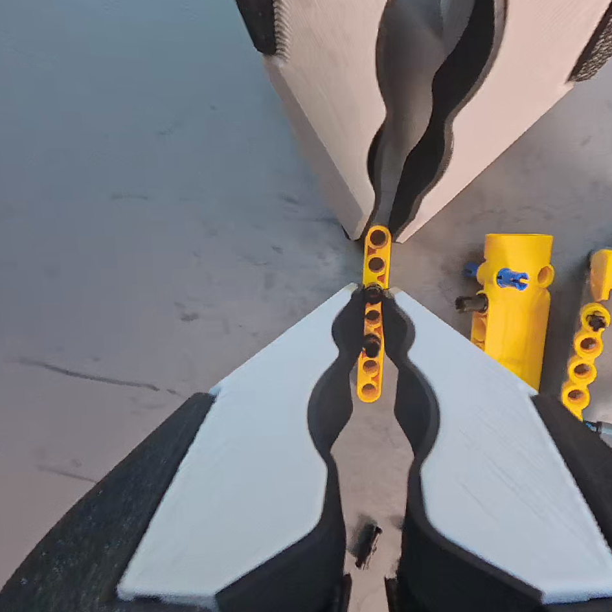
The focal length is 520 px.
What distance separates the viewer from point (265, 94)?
0.157 metres

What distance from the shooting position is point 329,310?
12.1cm

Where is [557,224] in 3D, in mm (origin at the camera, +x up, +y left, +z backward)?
(25, -80, -156)

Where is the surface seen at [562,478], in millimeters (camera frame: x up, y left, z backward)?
(-26, -39, -72)

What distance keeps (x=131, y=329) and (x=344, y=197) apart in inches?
3.31

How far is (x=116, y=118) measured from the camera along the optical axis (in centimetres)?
16.3

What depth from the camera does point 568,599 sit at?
0.057 metres

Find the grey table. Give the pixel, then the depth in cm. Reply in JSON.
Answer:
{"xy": [28, 57], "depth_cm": 16.1}

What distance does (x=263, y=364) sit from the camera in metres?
0.105

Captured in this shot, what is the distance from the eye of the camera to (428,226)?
16.0 centimetres

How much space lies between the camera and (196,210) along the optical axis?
6.53 inches

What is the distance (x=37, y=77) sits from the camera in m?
0.162

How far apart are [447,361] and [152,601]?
0.211ft
